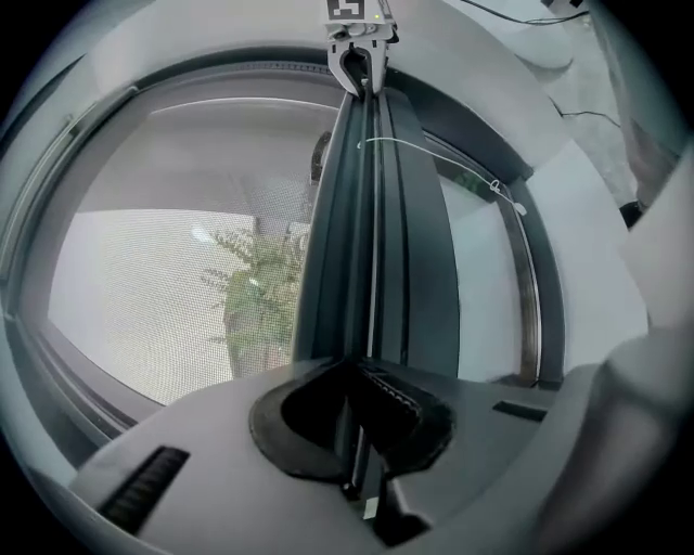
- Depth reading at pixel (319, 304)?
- 114 millimeters
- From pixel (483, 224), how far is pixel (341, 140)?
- 558 millimeters
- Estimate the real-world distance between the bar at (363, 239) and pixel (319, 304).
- 61 millimeters
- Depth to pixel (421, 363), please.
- 123 millimeters
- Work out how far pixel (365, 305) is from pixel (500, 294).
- 528 millimeters
